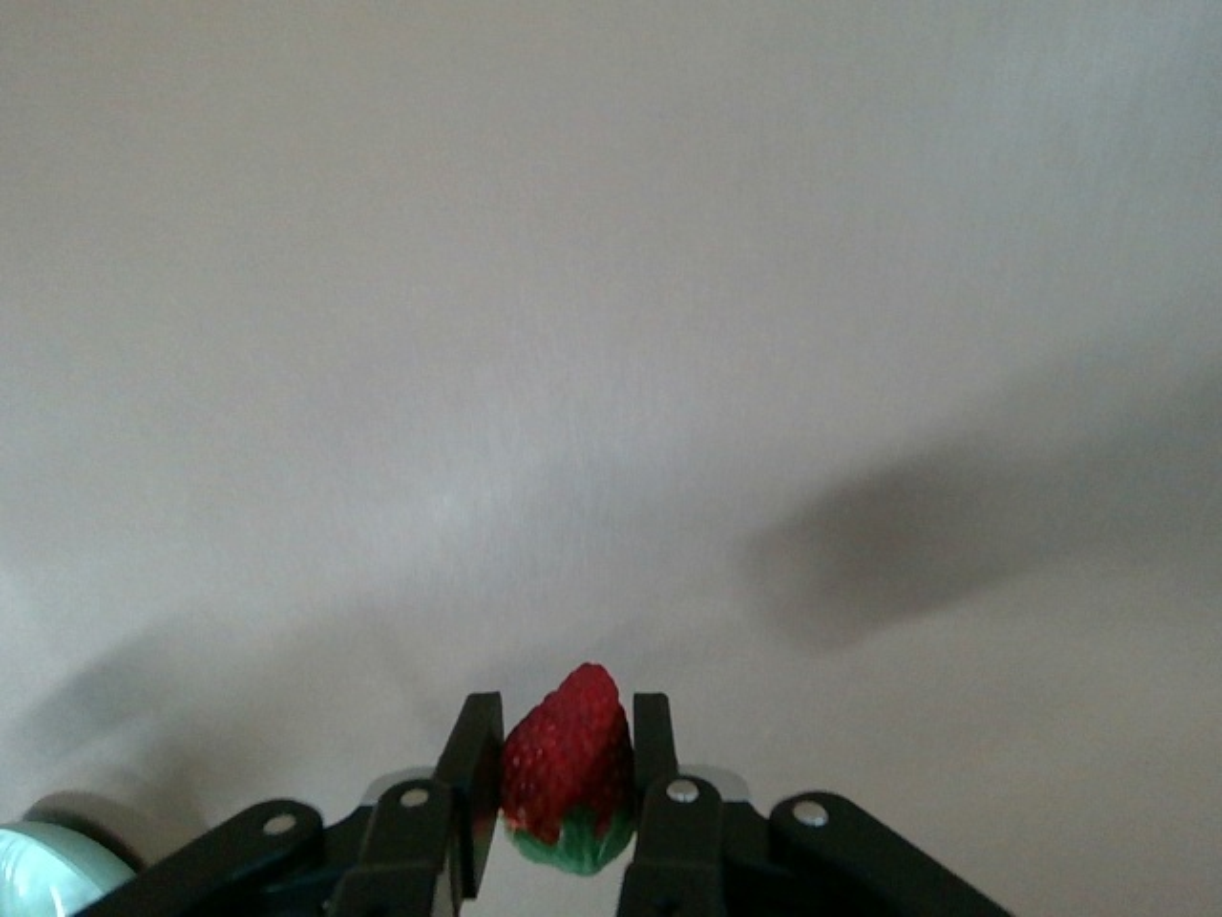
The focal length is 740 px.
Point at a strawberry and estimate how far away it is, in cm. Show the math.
Position in the image: (566, 765)
Endpoints: (567, 679), (567, 870)
Size in the image = 870 - 679 = 191 px
Actual size: about 3.6 cm
Distance = focal length * actual size / size in the image = 740 * 3.6 / 191 = 13.9 cm
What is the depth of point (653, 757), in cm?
13.1
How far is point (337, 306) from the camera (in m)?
0.26
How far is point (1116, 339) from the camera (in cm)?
17.9
